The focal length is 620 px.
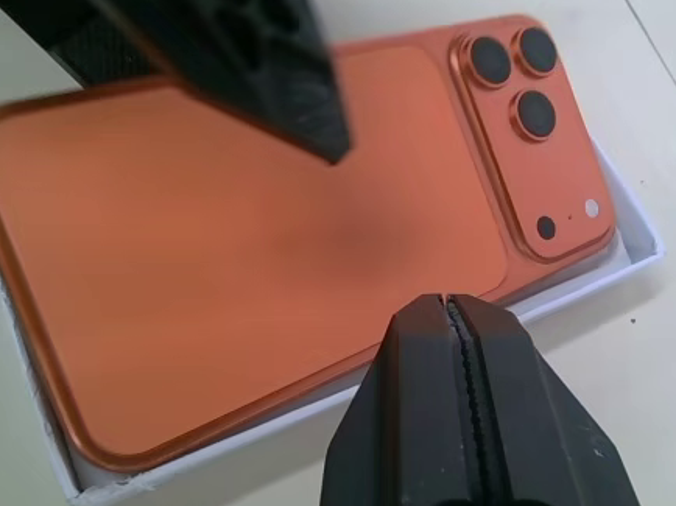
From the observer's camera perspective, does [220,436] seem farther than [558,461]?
Yes

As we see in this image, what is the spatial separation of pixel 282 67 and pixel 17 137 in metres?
0.05

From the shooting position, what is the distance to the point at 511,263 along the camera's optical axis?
0.559ft

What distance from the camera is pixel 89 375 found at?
0.12m

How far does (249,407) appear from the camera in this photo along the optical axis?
0.13m

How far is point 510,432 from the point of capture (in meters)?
0.06

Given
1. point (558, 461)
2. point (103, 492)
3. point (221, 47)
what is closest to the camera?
point (558, 461)

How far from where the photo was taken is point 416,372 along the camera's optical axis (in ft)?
0.23

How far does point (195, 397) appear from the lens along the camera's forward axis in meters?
0.13

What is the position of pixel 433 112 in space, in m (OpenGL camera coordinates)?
(0.026, 0.038, -0.168)

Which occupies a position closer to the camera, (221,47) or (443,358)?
(443,358)

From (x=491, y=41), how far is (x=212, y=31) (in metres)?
0.11

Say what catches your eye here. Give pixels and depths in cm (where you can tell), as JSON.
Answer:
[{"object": "white box", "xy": [611, 277], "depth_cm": 19.8}, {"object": "phone", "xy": [274, 235]}]

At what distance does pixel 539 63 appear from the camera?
7.27 inches

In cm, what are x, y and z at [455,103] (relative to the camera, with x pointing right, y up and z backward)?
(3.3, 4.2, -17.2)

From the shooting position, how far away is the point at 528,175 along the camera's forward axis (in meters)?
0.18

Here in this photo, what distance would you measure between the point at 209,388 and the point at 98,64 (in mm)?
70
